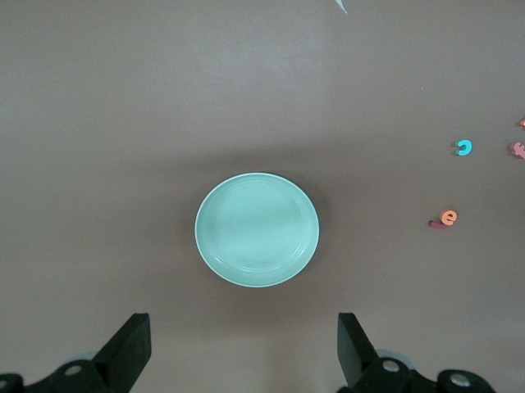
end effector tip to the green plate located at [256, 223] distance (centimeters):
35.9
